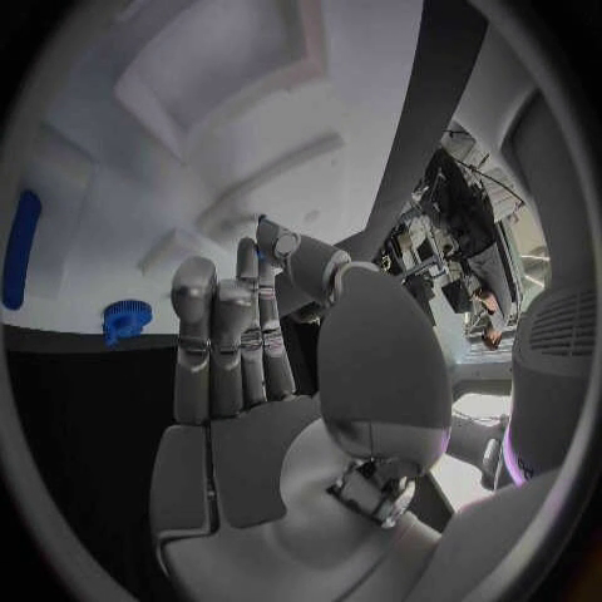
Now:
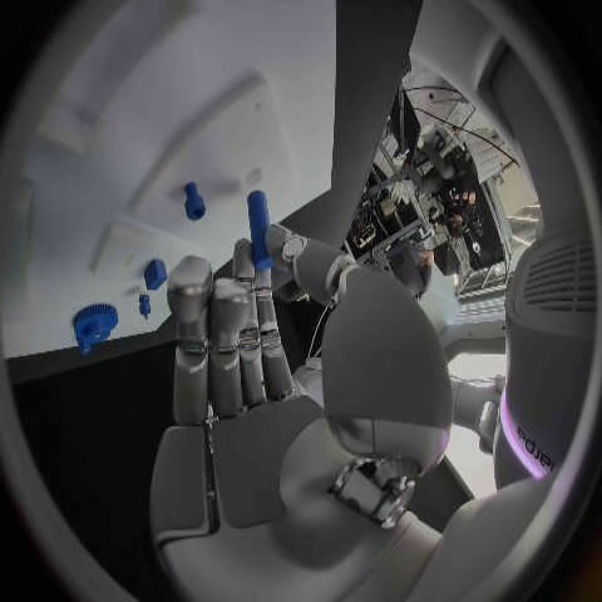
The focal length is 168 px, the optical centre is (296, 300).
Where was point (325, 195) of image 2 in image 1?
[359, 234]
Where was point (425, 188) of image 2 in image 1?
[441, 225]
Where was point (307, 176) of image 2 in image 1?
[350, 219]
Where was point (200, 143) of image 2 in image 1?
[278, 182]
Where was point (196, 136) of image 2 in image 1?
[277, 175]
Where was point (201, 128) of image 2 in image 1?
[283, 170]
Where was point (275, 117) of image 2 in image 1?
[340, 171]
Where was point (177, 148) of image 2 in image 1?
[258, 181]
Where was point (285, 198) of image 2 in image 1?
[328, 235]
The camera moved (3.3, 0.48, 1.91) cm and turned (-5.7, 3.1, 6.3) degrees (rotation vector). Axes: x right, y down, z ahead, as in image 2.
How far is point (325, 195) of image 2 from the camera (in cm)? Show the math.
Match in image 1: (359, 234)
Lens distortion: too large to triangulate
Estimated depth ≈ 22.5 cm
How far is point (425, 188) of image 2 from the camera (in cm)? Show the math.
Match in image 1: (441, 225)
Lens distortion: too large to triangulate
Estimated depth ≈ 153.3 cm
